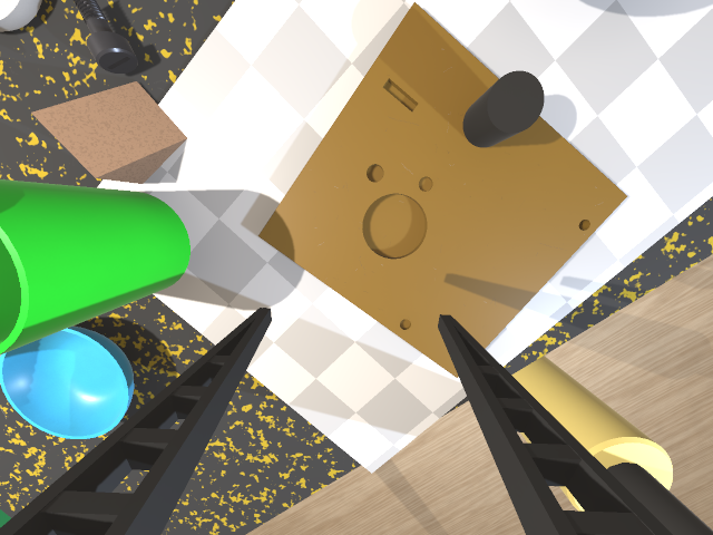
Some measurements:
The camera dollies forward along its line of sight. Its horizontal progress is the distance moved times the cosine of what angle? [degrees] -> 78
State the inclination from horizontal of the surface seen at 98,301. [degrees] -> 89
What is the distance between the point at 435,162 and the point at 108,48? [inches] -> 8.6
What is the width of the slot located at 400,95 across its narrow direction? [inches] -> 0.3
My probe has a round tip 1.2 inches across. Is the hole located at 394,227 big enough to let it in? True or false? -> true
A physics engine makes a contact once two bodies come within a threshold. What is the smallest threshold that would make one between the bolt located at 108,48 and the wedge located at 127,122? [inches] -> 0.3
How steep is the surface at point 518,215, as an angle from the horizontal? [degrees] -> 0
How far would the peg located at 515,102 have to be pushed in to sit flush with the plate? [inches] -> 1.4
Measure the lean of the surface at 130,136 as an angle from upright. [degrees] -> 54
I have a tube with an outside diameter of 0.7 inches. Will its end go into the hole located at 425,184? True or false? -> false
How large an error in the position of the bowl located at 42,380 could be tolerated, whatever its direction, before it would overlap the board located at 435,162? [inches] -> 5.6
